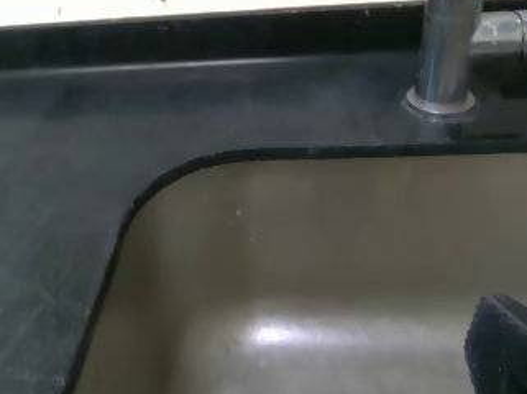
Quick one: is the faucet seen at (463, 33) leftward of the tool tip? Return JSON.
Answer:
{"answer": false}
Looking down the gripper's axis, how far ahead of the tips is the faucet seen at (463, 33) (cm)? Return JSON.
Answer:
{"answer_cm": 29}
